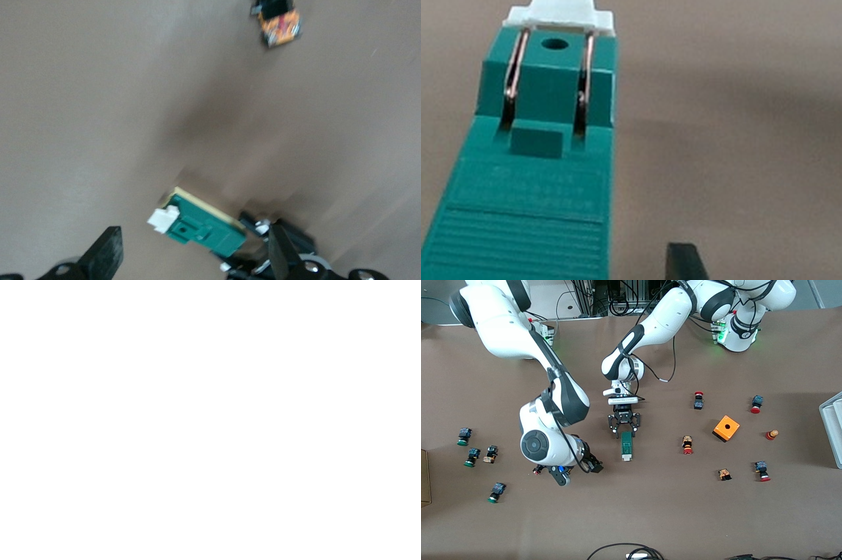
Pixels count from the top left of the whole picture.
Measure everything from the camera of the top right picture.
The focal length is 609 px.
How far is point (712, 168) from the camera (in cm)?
22.6
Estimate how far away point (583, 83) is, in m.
0.188
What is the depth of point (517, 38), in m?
0.201
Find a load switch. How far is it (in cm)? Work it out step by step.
Pixel: (528, 201)
Endpoints: (445, 189), (611, 197)
Size in pixels = sqrt((611 - 445)^2 + (197 - 189)^2) = 166 px
Actual size: about 4.2 cm
Distance = focal length * actual size / size in pixels = 609 * 4.2 / 166 = 15.4 cm
